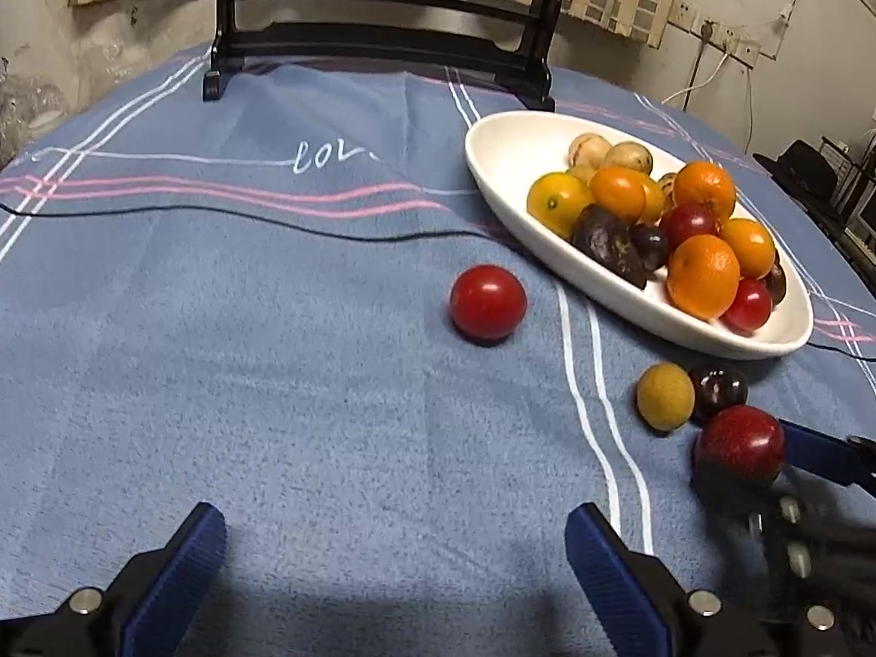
Which way, left or right in the camera's view, would the red cherry tomato at <488, 303> move if kicked on the side turned toward the small yellow fruit at <663, 388>?
Left
With pixel x growing to the right, is the x of the small yellow fruit at <663, 388> minus the x of the red cherry tomato at <488, 303> negative or positive?
Positive
